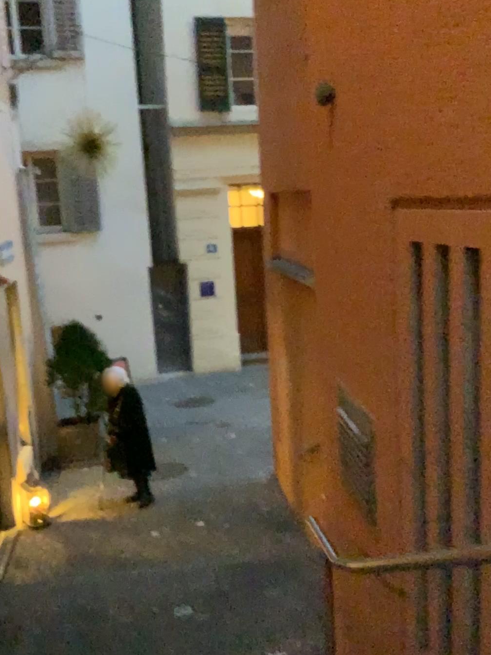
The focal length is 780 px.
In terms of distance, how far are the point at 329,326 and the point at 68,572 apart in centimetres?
285

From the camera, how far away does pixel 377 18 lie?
2.05 metres

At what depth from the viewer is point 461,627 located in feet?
6.29

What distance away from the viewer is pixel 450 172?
69.5 inches

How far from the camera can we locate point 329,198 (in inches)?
102

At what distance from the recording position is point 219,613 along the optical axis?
4.16 meters

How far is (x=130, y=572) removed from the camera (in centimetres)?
472

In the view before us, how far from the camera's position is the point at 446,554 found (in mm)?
1737

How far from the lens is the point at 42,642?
13.0 ft

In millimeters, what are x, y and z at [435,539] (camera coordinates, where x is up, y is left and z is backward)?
(-552, -495, -2052)

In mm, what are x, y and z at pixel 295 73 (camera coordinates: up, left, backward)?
(1004, -200, -3109)

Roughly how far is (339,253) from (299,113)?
81 cm

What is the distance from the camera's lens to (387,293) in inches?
85.5

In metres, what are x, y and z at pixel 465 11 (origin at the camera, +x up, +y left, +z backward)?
(0.66, -0.46, -1.65)

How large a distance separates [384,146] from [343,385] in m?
0.88
